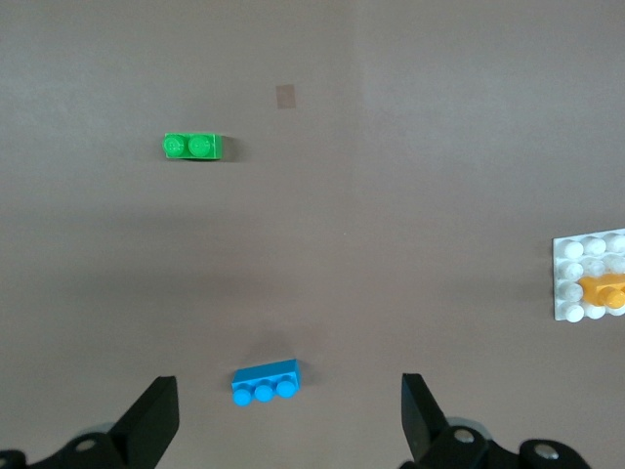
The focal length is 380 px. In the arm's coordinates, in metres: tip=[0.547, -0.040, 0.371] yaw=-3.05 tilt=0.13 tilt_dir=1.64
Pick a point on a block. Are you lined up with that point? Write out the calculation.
Block: pixel (264, 381)
Going straight down, the gripper lands at: (308, 224)
Error right in the image ≈ -0.068 m
Error up in the image ≈ -0.221 m
Image right, in the arm's axes = (cos(yaw), sin(yaw)) = (cos(-3.05), sin(-3.05)) = (-0.996, -0.091)
Image up, in the arm's axes = (-sin(yaw), cos(yaw)) = (0.091, -0.996)
Move = error right × image right + error up × image up = -0.068 × (-0.996, -0.091) + (-0.221) × (0.091, -0.996) = (0.048, 0.226) m
Target = tip + move = (0.547, -0.040) + (0.048, 0.226) = (0.595, 0.186) m
Distance to move = √(0.048² + 0.226²) = 0.231 m
Lined up (within 0.02 m)? 0.231 ≥ 0.02, so no
